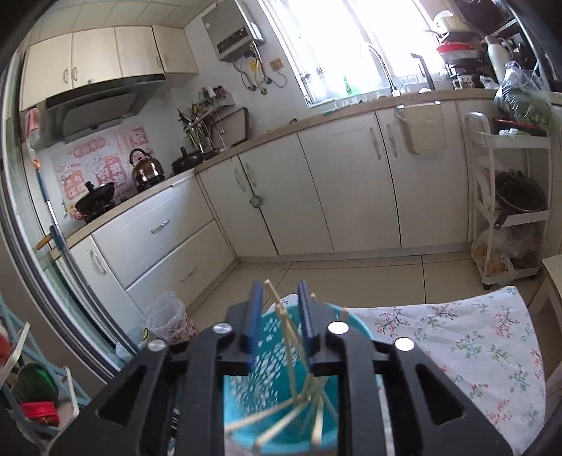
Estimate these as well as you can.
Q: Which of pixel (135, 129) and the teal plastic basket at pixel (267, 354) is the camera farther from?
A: pixel (135, 129)
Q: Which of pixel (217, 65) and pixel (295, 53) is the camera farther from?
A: pixel (217, 65)
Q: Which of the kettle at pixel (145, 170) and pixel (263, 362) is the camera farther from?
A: kettle at pixel (145, 170)
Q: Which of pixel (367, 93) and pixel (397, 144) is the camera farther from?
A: pixel (367, 93)
